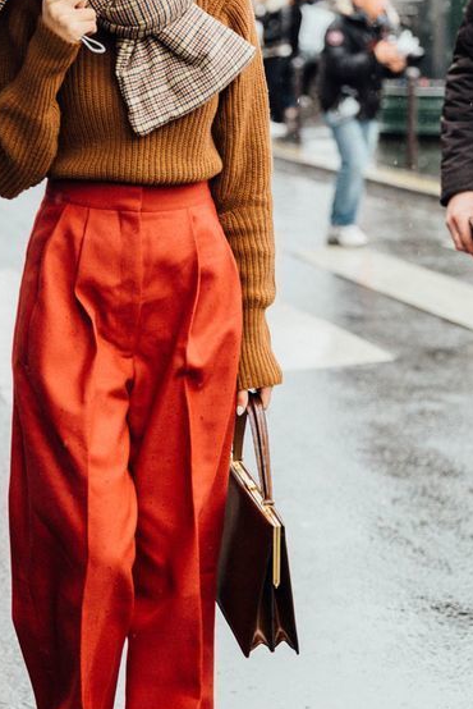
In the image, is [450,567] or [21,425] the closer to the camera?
[21,425]

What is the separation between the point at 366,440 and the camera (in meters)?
6.33

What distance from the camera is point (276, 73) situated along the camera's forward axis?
19190 mm

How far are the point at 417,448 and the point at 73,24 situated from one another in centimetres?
379

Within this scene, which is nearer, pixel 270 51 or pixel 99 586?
pixel 99 586

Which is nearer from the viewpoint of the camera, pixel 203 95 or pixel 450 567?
pixel 203 95

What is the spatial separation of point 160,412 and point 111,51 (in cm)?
69

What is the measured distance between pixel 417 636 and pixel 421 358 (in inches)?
136

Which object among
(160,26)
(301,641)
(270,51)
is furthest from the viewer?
(270,51)

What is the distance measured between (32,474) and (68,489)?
0.30 feet

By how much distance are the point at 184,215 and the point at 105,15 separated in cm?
40

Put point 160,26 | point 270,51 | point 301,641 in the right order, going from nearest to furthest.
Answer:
point 160,26, point 301,641, point 270,51

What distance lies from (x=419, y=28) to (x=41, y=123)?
49.9ft

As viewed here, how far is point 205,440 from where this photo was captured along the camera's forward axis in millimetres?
2996

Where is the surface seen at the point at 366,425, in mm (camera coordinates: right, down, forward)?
(548, 300, 6549)

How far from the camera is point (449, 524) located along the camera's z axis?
5302 millimetres

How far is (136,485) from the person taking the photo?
2.99m

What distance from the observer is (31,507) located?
9.67 ft

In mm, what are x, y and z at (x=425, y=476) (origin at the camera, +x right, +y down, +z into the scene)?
(709, 459, 5833)

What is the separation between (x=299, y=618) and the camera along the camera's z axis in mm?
4519

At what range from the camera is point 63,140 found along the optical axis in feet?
9.56

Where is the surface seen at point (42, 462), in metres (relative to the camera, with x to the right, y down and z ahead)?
(-0.36, 0.20, 2.90)

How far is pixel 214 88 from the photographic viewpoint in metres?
2.87
